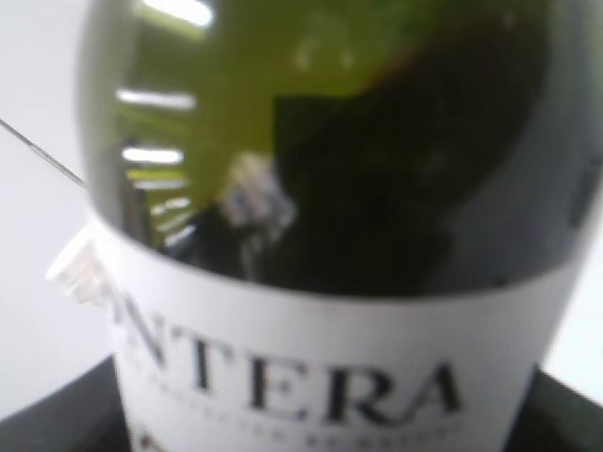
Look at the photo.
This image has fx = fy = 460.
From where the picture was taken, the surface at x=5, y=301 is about 34 cm away.
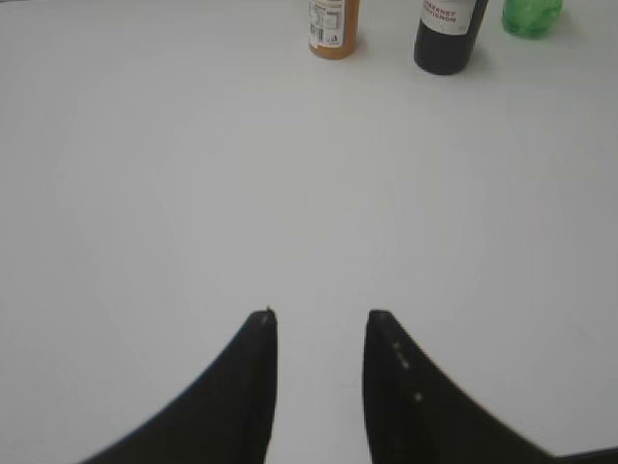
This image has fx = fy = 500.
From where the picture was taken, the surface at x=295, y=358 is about 30 cm away.
